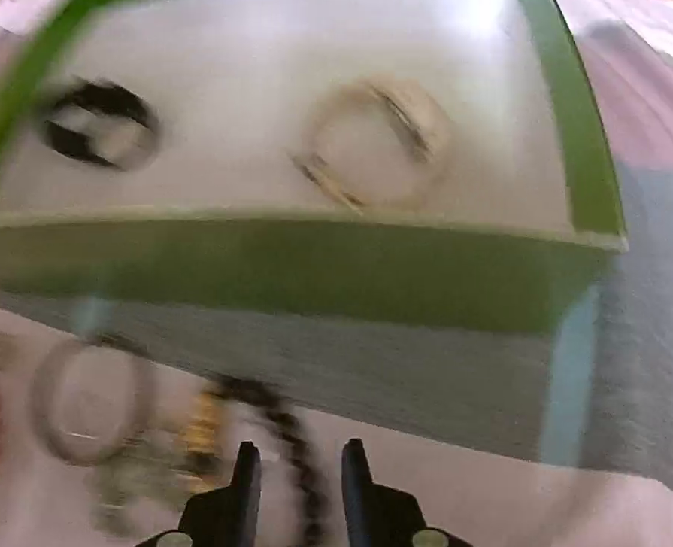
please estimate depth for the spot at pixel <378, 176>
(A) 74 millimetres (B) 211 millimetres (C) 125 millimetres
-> B
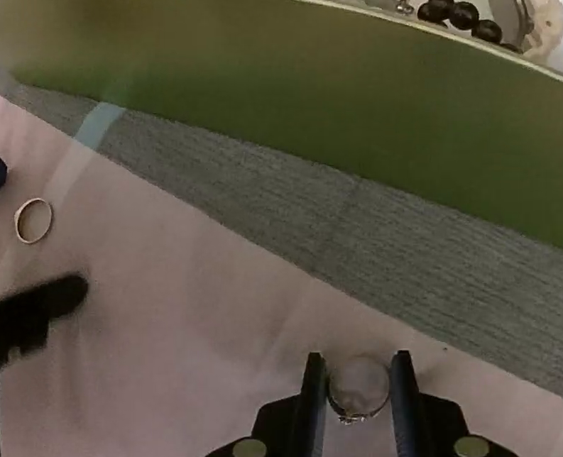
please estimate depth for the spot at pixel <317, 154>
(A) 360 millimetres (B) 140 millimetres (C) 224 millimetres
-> B
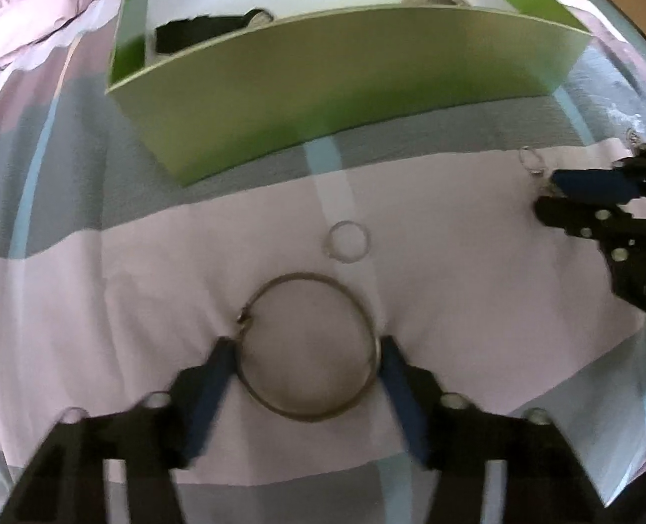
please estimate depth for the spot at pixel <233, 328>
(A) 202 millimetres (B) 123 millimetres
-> B
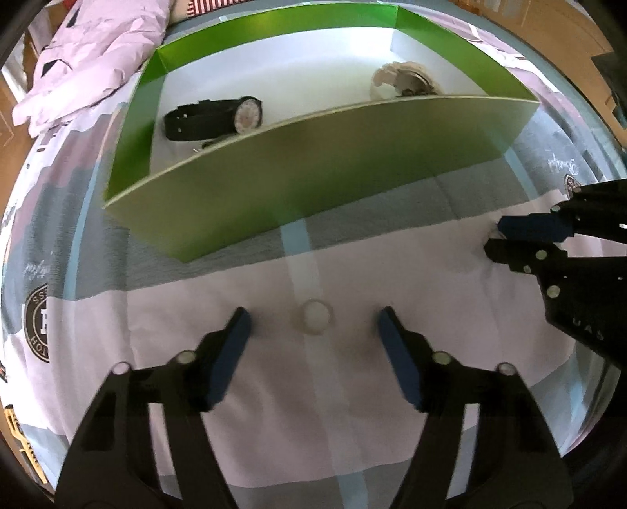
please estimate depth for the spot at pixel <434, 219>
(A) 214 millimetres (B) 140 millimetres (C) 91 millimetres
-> B
